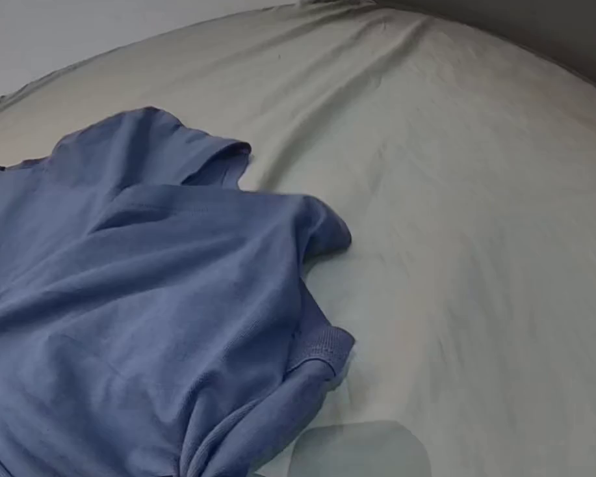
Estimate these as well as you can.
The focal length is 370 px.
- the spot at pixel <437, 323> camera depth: 0.158 metres.
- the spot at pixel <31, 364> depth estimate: 0.138 metres.
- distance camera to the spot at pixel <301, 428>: 0.125 metres.
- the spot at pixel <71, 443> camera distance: 0.113 metres.
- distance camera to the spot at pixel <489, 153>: 0.265 metres.
